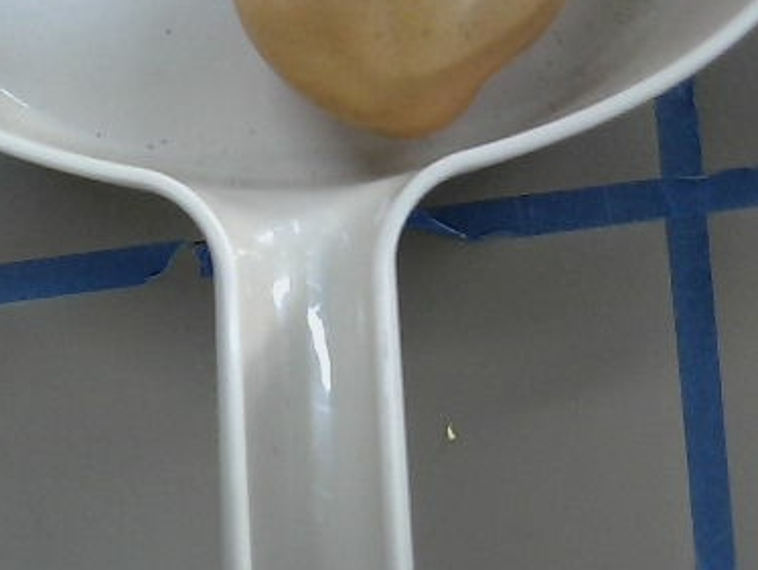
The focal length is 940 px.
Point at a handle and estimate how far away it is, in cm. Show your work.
Pixel: (311, 384)
Opposite edges: (226, 506), (406, 499)
Size in pixels = √((406 - 226)² + (506 - 499)²) = 180 px
Real size ≈ 2.8 cm
Depth = focal length × real size / size in pixels = 940 × 2.8 / 180 = 14.6 cm
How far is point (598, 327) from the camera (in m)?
0.23
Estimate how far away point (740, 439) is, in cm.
23.6
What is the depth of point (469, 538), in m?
0.24
